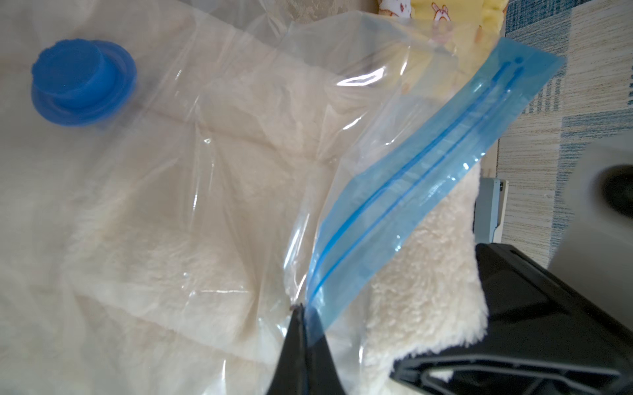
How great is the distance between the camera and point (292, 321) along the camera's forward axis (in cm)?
8.3

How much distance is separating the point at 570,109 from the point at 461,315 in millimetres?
714

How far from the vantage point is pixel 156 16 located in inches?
5.67

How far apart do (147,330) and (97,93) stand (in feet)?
0.440

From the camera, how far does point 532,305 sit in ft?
0.338

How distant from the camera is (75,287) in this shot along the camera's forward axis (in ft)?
0.418

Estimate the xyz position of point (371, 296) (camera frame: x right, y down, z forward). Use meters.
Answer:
(0.027, 0.043, 0.097)

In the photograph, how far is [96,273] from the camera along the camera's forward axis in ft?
0.418

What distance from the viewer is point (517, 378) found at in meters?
0.091

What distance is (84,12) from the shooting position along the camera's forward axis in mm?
132

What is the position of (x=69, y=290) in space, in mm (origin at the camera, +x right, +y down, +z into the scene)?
(-139, 53, 127)

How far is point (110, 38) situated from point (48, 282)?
14.1cm

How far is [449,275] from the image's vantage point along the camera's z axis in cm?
9.4

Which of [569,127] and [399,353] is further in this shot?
[569,127]

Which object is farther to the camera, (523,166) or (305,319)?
(523,166)

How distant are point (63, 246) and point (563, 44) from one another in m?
0.886

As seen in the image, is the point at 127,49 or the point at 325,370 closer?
the point at 325,370
